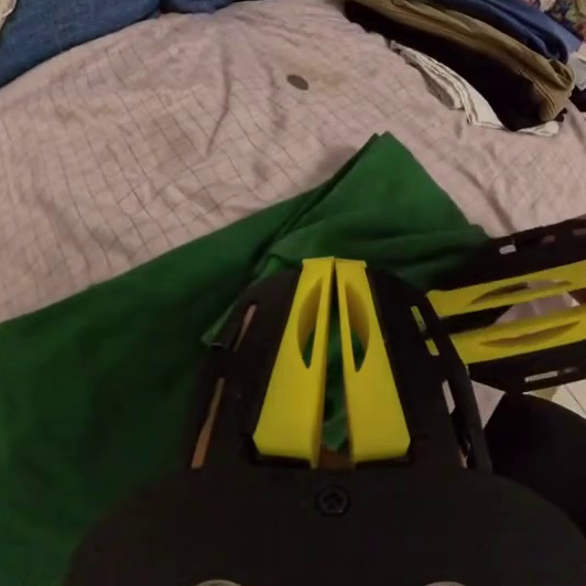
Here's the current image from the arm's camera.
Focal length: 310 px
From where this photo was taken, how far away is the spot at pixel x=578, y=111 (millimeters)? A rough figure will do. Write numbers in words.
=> Seven hundred ninety-nine millimetres.
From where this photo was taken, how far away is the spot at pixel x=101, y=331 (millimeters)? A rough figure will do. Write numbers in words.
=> Four hundred ten millimetres.
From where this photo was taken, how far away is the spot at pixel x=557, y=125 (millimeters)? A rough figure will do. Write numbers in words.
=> Seven hundred fifteen millimetres.
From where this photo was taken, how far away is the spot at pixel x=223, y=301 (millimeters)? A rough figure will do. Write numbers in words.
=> Four hundred thirty-six millimetres.
